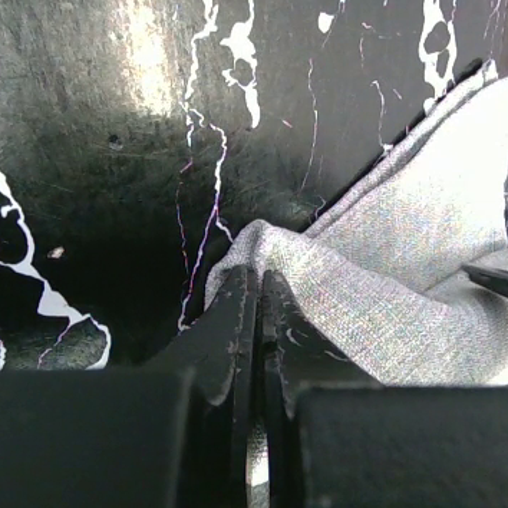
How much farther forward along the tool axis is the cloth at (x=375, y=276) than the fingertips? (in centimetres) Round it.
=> About 1 centimetre.
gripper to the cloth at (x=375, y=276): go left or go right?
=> Right.
